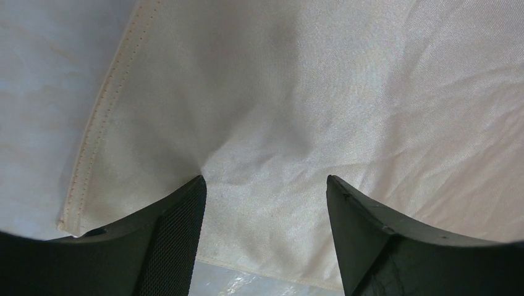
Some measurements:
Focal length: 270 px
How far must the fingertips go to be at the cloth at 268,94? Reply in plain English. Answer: Measured at the fingertips, my distance to the cloth at 268,94 is 49 millimetres.
